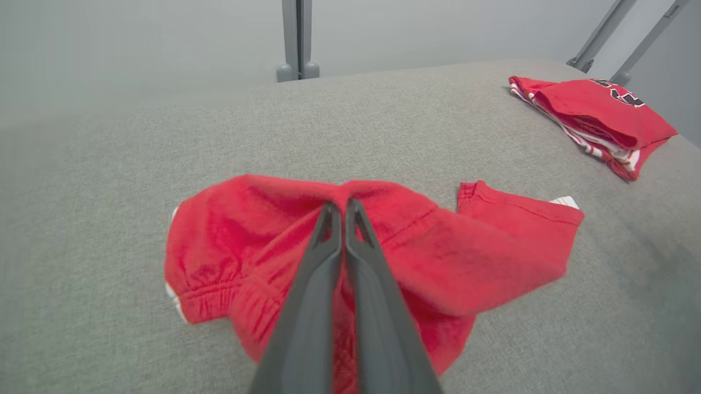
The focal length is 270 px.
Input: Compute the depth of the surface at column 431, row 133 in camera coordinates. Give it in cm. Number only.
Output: 32.6
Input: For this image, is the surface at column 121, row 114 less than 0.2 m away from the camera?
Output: Nope
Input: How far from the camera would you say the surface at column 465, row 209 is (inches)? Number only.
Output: 9.9
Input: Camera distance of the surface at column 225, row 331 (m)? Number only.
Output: 0.182
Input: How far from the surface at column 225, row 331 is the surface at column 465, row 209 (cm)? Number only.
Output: 21.9
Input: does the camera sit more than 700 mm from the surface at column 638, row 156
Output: Nope
